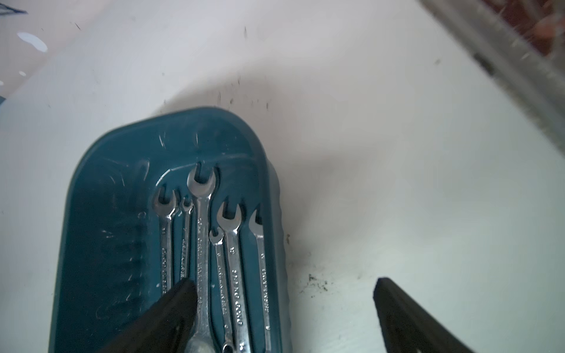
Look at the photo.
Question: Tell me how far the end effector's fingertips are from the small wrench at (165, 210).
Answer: 160 millimetres

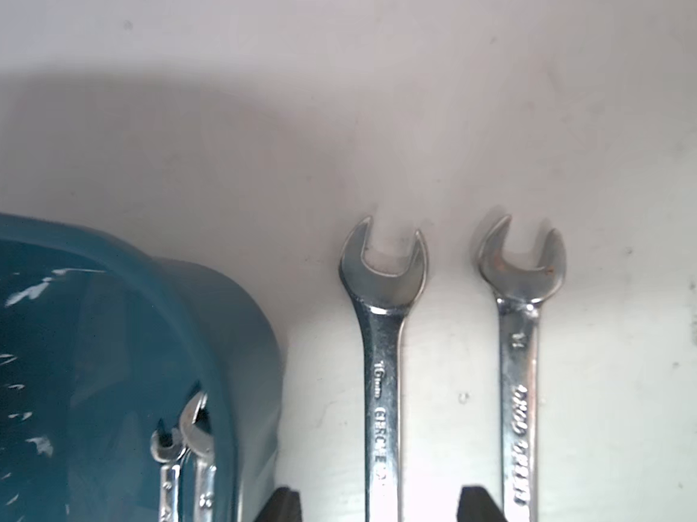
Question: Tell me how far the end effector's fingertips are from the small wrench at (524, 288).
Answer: 88 millimetres

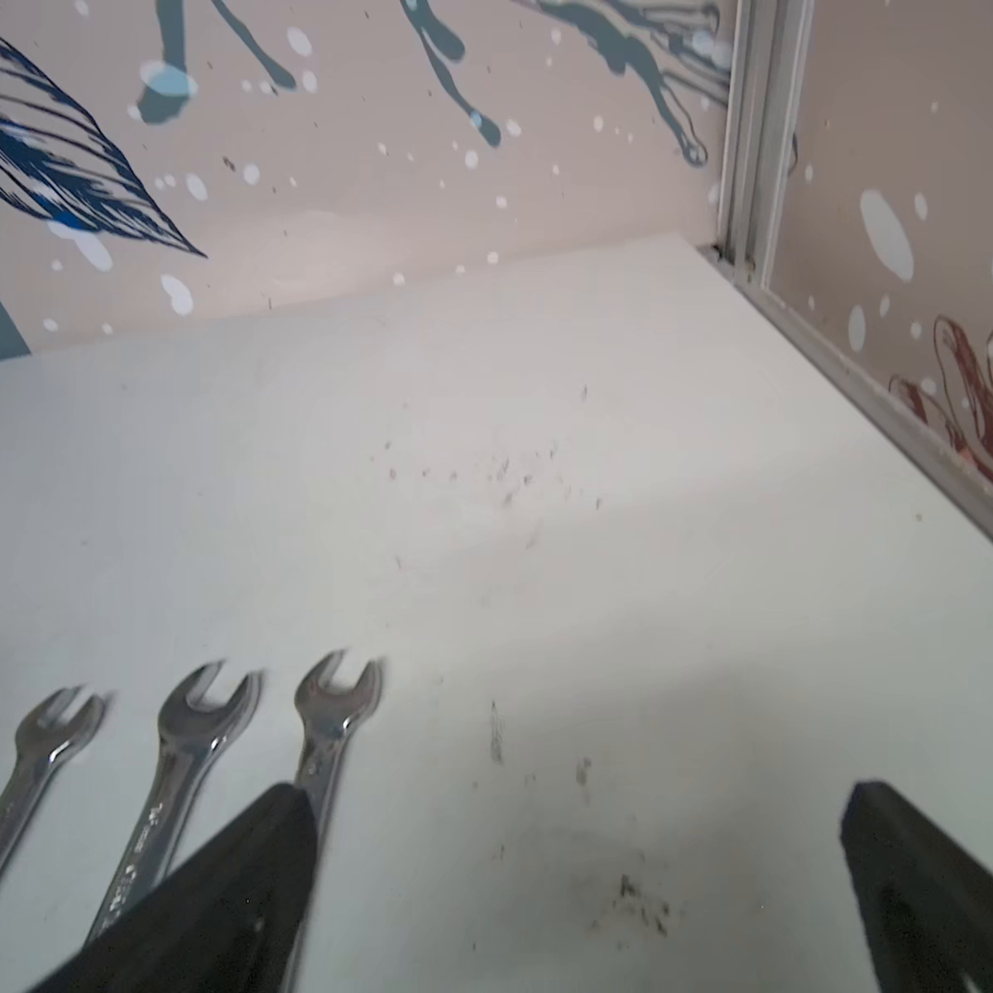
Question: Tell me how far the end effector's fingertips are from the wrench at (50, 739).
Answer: 218 millimetres

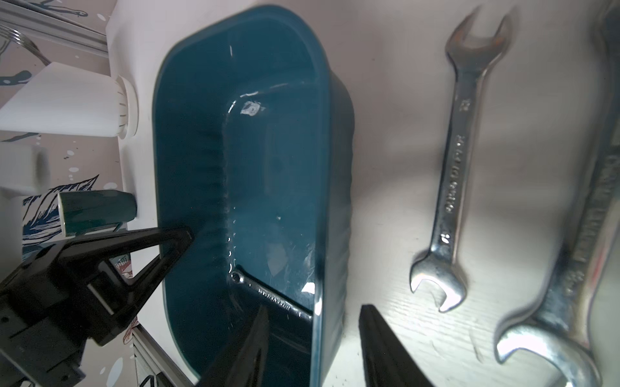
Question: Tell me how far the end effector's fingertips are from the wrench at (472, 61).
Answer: 143 millimetres

